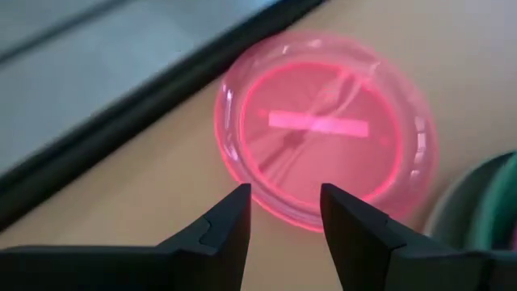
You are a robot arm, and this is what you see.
Camera view: the green plate at 494,217 left or right of the gripper?
To reach the green plate at 494,217, the hand has to go right.
Estimate the vertical offset, in the gripper's own frame, from the end-effector axis to the green plate at 494,217. A rough figure will do.
The TCP, moving up or down in the tool frame to center on the green plate at 494,217, needs to go 3 cm down.
Along the approach vector, what's the offset from the TCP to the green plate at 494,217? A rough figure will do.
In the pointing direction, the distance still to close between the jaws and the green plate at 494,217 is 3 cm.
